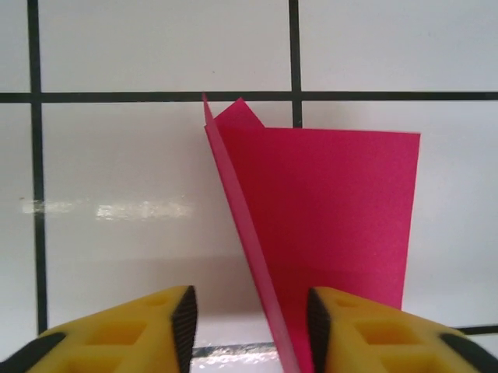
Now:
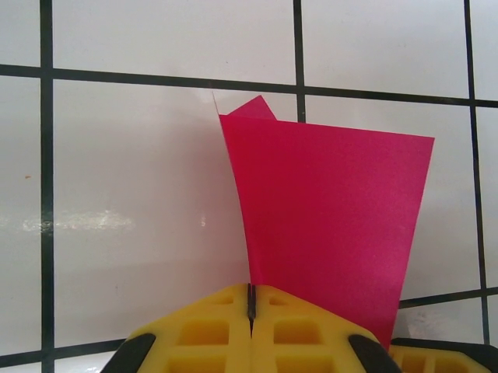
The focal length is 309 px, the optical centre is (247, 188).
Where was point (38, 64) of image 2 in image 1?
[28, 90]
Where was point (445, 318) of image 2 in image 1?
hidden
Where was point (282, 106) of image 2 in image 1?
[276, 113]
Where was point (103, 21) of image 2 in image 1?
[87, 41]
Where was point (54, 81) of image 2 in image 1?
[43, 105]
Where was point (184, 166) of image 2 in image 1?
[169, 184]
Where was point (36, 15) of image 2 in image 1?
[26, 42]
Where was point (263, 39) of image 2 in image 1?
[253, 43]
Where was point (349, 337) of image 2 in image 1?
on the gripper
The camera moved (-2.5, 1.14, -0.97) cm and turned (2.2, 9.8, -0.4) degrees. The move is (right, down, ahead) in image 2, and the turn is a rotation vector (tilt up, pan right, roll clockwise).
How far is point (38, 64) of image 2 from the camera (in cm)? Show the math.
Match in image 1: (28, 90)
Lens distortion: small
Corrected for the turn = (28, 90) rotated by (-2.2, -9.8, 0.4) degrees = (-59, 87)
Shift in x = -59 - 38 = -97 px
Pixels from centre = -59 - 247 = -306 px
Depth = (focal length × move right - pixels from centre × move ahead) / shift = (309 × (-2.5) - (-306) × (-0.97)) / (-97) = (-772.5 - 296.82) / (-97) = -1069.32 / (-97) = 11.0 cm
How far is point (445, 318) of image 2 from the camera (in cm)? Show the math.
Match in image 1: hidden, so can't triangulate
Estimated depth ≈ 15.2 cm
